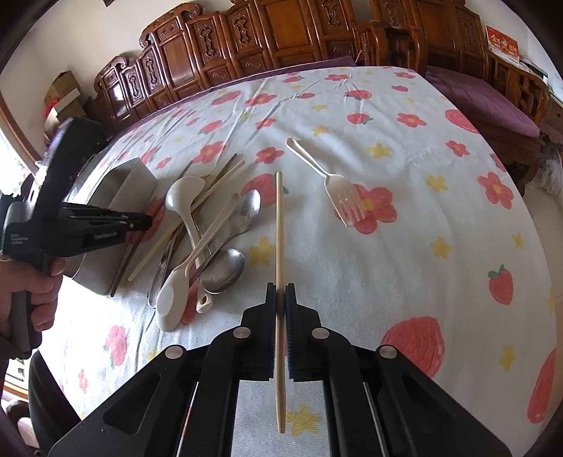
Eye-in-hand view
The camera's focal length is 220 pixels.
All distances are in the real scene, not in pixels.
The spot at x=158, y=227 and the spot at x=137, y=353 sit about 152 mm from each other.
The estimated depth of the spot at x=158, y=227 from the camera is 240 mm.
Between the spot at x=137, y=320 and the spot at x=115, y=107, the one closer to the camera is the spot at x=137, y=320.
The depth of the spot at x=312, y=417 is 103 mm.
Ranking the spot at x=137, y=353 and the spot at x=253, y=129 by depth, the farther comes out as the spot at x=253, y=129.
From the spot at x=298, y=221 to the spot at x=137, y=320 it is 191 mm.
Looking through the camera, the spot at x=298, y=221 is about 188 mm away.
